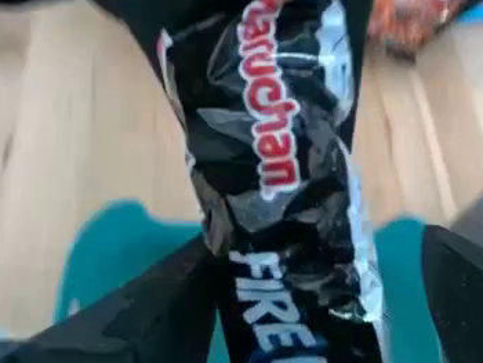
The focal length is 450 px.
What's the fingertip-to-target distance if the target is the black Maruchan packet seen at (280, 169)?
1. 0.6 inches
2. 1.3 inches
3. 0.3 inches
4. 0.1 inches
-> 2. 1.3 inches
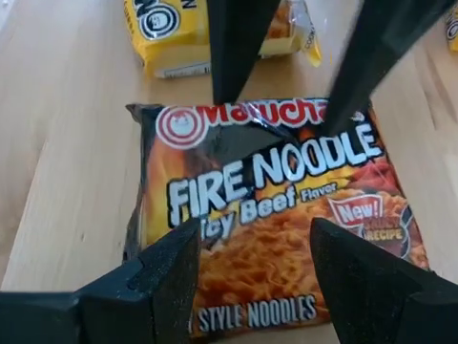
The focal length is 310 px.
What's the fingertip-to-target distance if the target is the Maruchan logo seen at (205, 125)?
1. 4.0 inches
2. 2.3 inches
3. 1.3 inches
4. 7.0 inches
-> 2. 2.3 inches
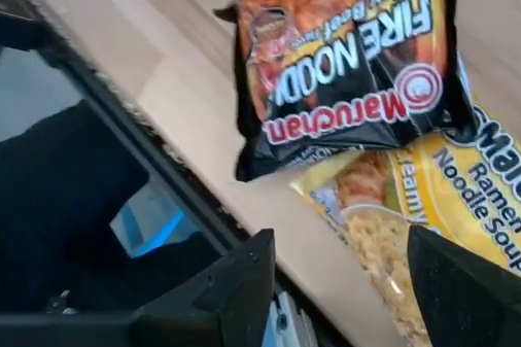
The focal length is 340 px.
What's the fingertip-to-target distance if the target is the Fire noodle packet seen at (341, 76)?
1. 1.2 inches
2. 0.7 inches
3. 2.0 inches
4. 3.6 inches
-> 4. 3.6 inches
